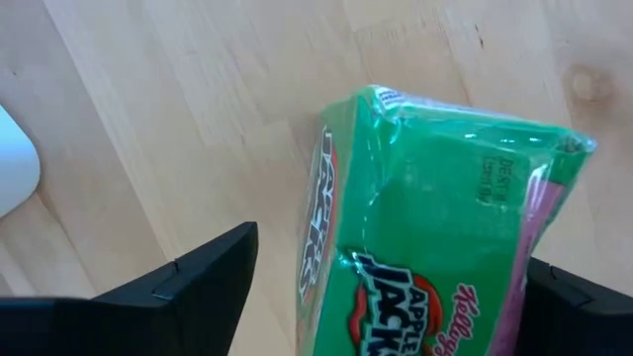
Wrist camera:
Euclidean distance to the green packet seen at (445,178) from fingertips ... 2in
